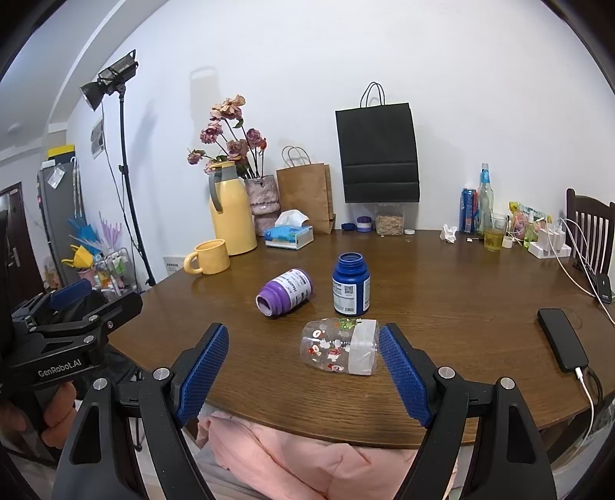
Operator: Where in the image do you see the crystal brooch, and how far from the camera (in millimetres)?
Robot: I'd need a view that shows the crystal brooch, and this one doesn't.
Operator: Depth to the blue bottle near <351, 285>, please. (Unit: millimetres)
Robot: approx. 371 mm
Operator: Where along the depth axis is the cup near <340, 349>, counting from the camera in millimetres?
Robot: approx. 258 mm
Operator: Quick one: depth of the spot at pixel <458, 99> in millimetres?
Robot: approx. 572 mm
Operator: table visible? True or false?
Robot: true
